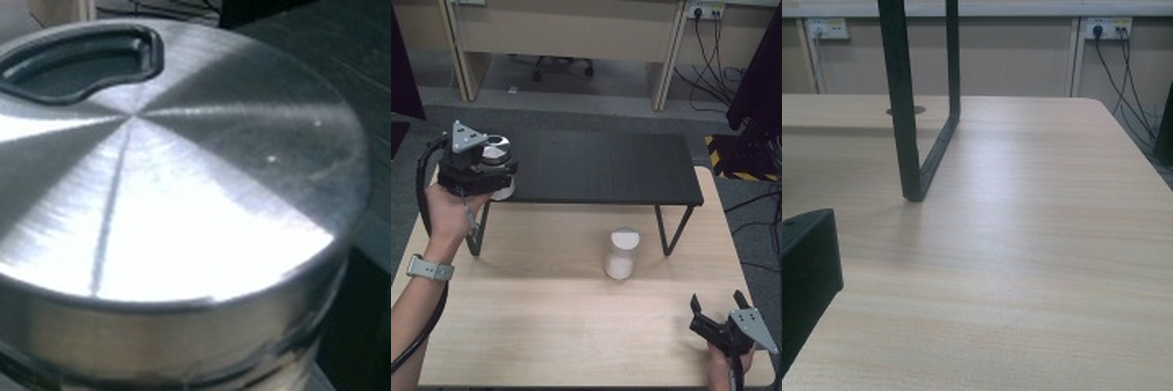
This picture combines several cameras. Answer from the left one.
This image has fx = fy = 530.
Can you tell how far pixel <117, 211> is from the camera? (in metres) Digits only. 0.06
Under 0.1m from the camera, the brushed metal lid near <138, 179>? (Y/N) Y
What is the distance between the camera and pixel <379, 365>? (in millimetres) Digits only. 82
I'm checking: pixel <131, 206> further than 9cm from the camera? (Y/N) N
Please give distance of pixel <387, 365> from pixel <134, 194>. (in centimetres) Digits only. 5
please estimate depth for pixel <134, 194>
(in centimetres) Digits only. 6
